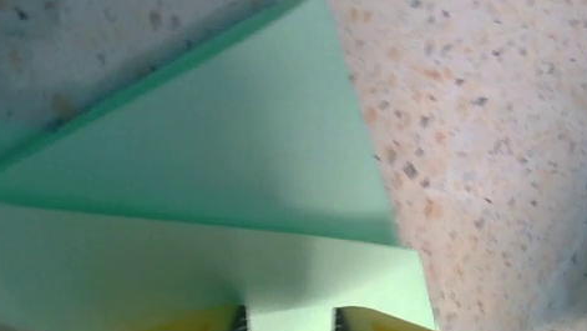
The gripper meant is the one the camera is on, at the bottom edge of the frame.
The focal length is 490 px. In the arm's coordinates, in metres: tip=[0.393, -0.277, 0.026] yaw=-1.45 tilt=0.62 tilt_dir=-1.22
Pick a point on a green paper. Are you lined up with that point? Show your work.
Green paper: pixel (72, 277)
Spot straight below the gripper: (255, 292)
Gap right in the picture ≈ -0.034 m
Gap up in the picture ≈ 0.016 m
Picture right, in the arm's axes = (cos(yaw), sin(yaw)) = (cos(-1.45), sin(-1.45)) = (0.121, -0.993)
Picture up, in the arm's axes = (-sin(yaw), cos(yaw)) = (0.993, 0.121)
Move = gap right * picture right + gap up * picture up = -0.034 * (0.121, -0.993) + 0.016 * (0.993, 0.121) = (0.012, 0.036) m
New position = tip + move = (0.393, -0.277) + (0.012, 0.036) = (0.405, -0.241) m
Distance to move = sqrt(0.012^2 + 0.036^2) = 0.038 m
Lined up (within 0.02 m)? 0.038 >= 0.02, so no
